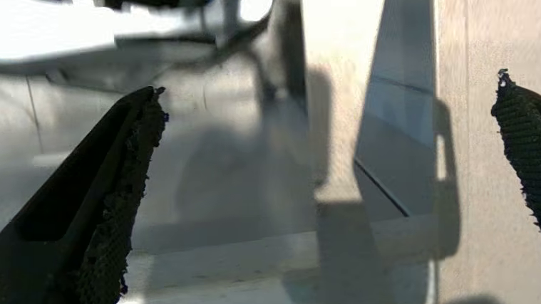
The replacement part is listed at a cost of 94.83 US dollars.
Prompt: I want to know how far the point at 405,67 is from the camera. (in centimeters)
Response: around 16.1 cm

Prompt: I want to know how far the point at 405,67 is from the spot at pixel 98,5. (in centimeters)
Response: around 62.5 cm

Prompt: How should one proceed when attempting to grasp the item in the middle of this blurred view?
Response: Approach slowly and grip gently.

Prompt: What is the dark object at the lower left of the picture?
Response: It is a black gripper finger with a rough, textured edge.

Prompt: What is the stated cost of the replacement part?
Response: The replacement part costs 94.83 US dollars.

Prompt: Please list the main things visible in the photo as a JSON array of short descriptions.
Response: ["two black gripper fingers", "pale upright strip", "grey surface", "beige surface"]

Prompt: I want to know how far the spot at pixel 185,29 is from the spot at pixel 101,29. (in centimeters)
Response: around 12.3 cm

